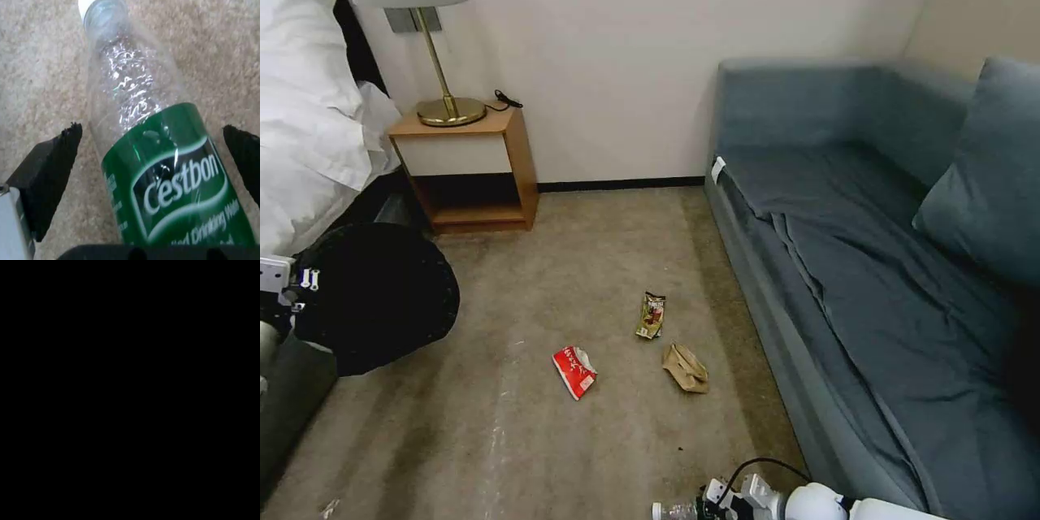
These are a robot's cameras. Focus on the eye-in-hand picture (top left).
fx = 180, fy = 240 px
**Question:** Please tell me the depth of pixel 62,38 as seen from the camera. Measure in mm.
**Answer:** I'd say 168mm.

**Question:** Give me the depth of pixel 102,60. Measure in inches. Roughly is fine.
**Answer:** Depth: 4in.

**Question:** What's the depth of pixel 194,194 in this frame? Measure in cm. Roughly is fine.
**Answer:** 7cm, roughly.

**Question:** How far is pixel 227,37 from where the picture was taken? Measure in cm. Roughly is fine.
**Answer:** The depth is 14cm.

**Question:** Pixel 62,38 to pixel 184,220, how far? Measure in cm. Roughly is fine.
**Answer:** Around 16cm.

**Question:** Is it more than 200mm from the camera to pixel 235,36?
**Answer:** No

